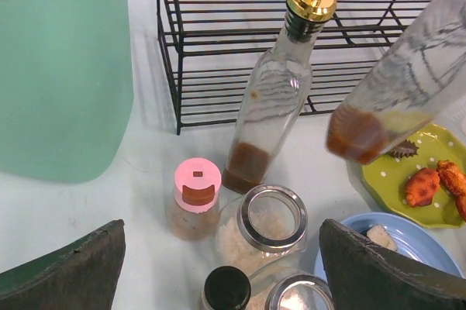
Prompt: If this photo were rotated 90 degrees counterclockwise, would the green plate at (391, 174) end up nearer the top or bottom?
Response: Top.

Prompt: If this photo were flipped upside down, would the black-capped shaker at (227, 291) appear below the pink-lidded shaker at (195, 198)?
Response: No.

